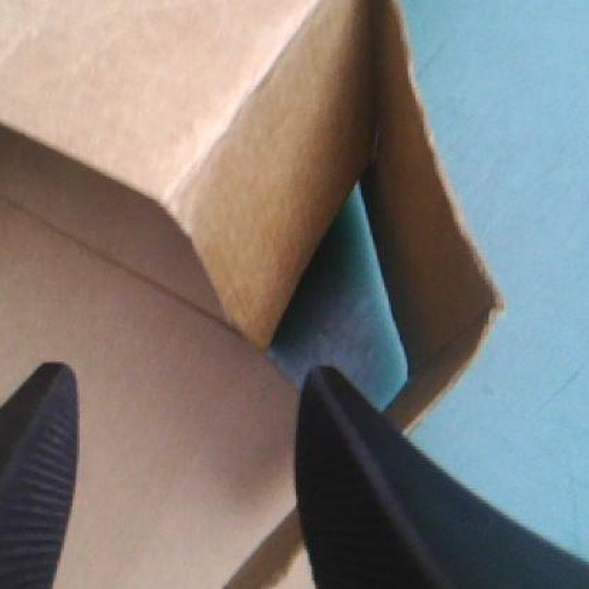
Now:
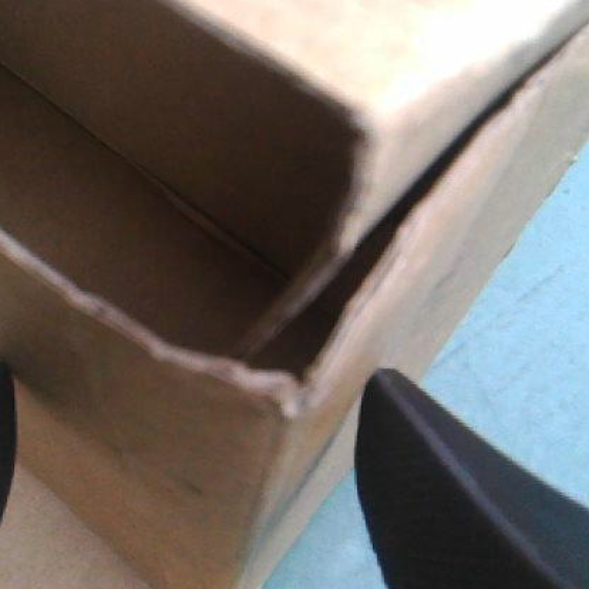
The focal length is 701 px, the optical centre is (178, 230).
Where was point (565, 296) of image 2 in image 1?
[454, 66]
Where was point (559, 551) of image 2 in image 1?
on the gripper
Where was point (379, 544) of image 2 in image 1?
on the gripper
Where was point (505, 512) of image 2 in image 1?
on the gripper
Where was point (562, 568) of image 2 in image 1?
on the gripper
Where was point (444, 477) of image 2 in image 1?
on the gripper
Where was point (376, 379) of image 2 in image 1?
on the gripper
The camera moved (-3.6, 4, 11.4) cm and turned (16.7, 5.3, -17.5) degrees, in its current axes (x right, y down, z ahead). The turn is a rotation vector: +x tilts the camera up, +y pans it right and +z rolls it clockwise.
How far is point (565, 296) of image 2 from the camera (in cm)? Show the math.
Match in image 1: (454, 66)
Lens distortion: small
With the camera's turn undone = (454, 66) rotated by (-16.7, -5.3, 17.5) degrees = (384, 349)
Disparity in x = 384 - 565 = -181 px
Pixels from centre = 384 - 178 = 206 px
Depth = (focal length * move right - pixels from centre * move ahead) / disparity = (701 * (-3.6) - 206 * 11.4) / (-181) = (-2523.6 - 2348.4) / (-181) = -4872 / (-181) = 26.9 cm
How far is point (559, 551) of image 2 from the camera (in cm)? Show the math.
Match in image 1: it moves with the camera, so can't triangulate
Depth: about 7.0 cm
